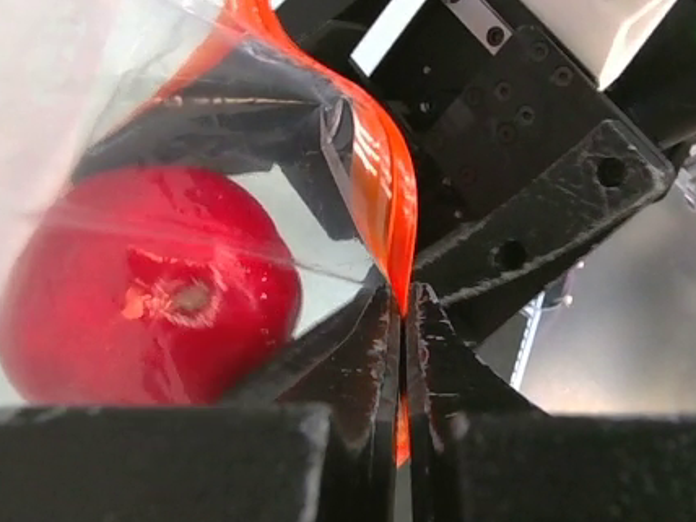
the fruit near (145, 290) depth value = 15 centimeters
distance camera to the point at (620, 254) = 64 centimeters
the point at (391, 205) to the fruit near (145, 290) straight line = 6 centimeters
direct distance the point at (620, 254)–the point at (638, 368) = 12 centimeters
